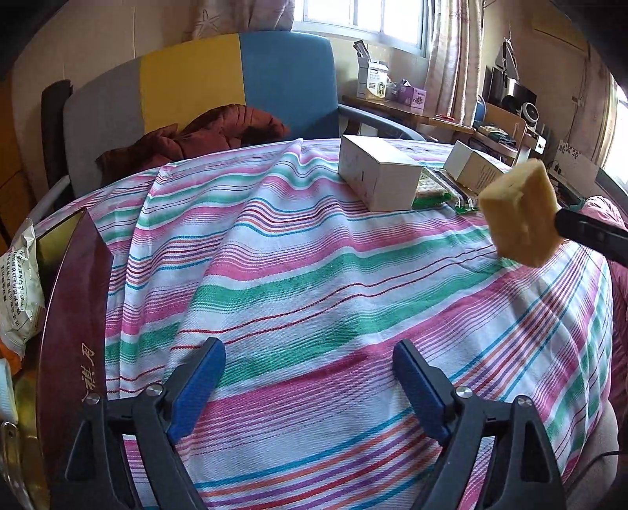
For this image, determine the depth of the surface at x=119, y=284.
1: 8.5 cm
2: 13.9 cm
2: 13.9 cm
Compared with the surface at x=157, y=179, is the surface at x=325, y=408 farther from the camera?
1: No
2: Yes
1: No
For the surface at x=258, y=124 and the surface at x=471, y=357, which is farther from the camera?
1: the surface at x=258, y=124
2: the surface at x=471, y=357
1: the surface at x=258, y=124
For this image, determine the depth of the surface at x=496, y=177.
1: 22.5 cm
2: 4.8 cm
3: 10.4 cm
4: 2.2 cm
1: 22.5 cm
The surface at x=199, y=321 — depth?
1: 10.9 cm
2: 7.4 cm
1: 10.9 cm
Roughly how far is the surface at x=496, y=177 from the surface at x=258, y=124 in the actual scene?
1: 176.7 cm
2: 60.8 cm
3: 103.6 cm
2: 60.8 cm
